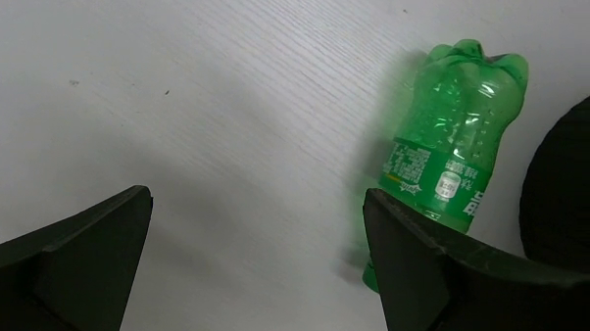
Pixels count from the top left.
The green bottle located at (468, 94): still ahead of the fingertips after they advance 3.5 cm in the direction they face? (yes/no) yes
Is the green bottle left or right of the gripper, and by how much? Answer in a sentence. The left/right gap between the gripper fingers and the green bottle measures 11.8 cm right.
